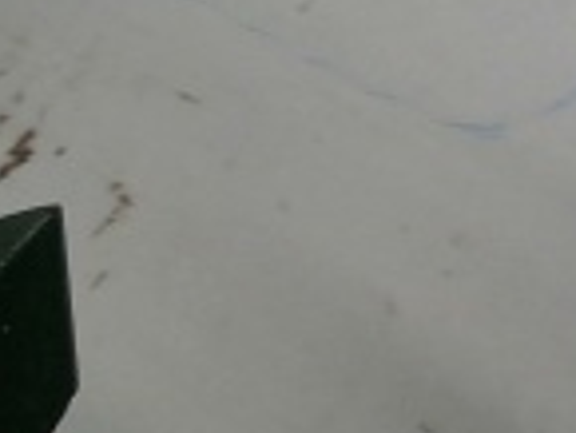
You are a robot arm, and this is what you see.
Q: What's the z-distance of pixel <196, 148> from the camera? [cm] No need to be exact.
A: 22 centimetres
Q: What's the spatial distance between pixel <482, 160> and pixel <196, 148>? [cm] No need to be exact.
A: 7 centimetres
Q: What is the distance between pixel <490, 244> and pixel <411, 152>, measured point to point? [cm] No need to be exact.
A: 3 centimetres
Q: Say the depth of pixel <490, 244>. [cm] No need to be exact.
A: 19 centimetres
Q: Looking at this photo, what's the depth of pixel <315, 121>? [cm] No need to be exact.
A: 21 centimetres
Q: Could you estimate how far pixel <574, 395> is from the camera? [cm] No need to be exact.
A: 18 centimetres
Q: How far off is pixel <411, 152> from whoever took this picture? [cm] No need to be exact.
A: 21 centimetres
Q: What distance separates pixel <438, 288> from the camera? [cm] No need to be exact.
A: 19 centimetres
